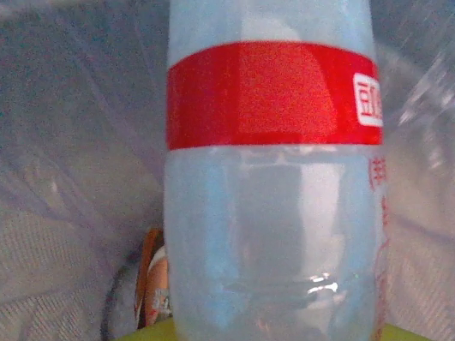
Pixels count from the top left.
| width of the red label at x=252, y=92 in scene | 1.7cm |
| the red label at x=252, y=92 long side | 4.1cm |
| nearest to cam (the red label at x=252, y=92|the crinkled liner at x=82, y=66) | The red label |
